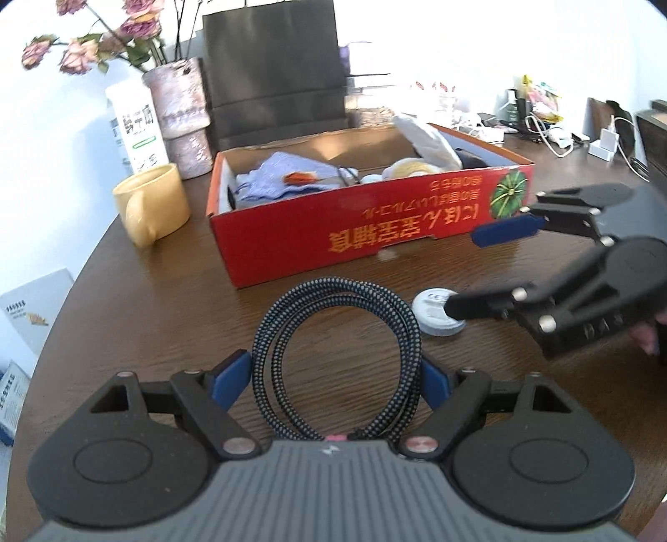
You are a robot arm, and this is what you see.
Let me know the depth of the mug located at <152, 202>. (Unit: centimetres) Format: JSON
Answer:
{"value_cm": 32.2}
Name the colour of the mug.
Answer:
Pale yellow
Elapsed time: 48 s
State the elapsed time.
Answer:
48 s
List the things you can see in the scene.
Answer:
A coiled cable, an open cardboard box, a mug, a flower vase, a black bag, a round white lid-like object, white cables and two grippers.
Need to know the nearer one: point <354, 23> or the red box located at <367, 225>. Format: JSON
Answer:
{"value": "red box located at <367, 225>"}
point <122, 97> or the desk located at <167, 292> nearer to camera
Format: JSON
Answer:
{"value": "desk located at <167, 292>"}
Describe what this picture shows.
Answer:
A gripper holds a coiled braided cable above a dark wooden table, with an open cardboard box, a mug and a vase of flowers behind it and another gripper at the right.
